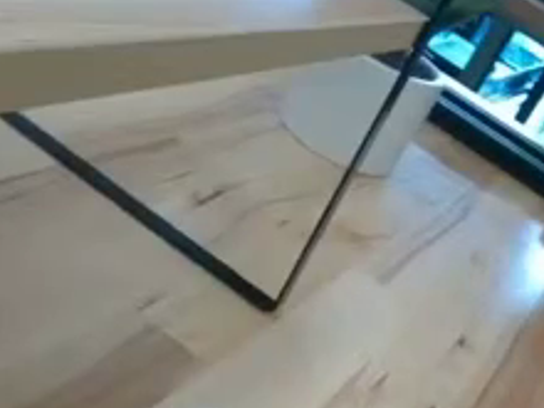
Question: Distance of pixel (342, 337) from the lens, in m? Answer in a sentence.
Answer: In camera coordinates, pixel (342, 337) has a depth of 0.384 m.

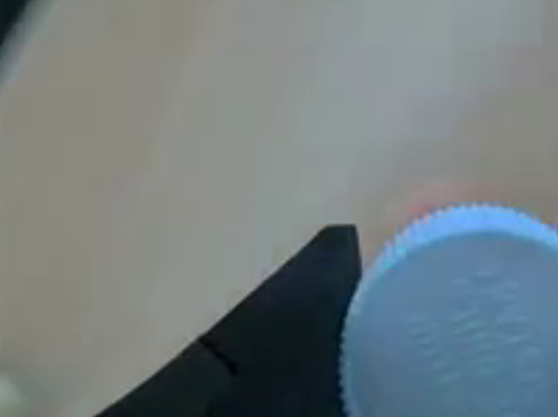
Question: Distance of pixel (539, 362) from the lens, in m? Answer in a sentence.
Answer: In camera coordinates, pixel (539, 362) has a depth of 0.079 m.

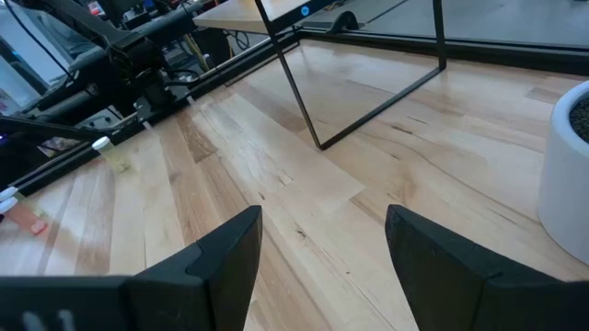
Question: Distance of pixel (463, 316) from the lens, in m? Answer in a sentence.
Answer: In camera coordinates, pixel (463, 316) has a depth of 0.064 m.

